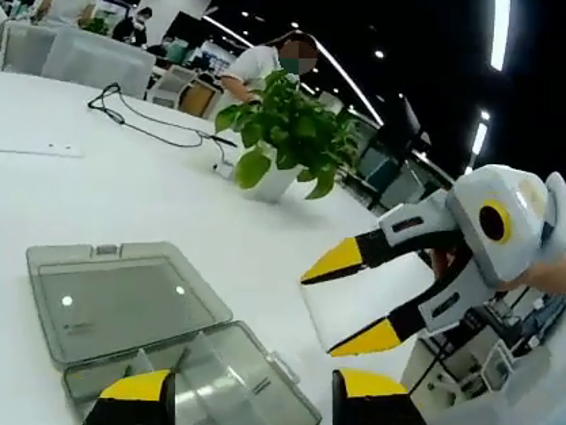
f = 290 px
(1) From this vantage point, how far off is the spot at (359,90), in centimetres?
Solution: about 527.5 centimetres
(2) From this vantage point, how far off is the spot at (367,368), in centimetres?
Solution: about 35.8 centimetres
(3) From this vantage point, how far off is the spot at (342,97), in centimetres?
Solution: about 563.2 centimetres
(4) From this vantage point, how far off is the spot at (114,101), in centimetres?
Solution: about 75.8 centimetres
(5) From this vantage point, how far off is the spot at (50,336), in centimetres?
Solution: about 12.4 centimetres
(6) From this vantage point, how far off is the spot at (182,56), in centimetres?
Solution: about 320.1 centimetres
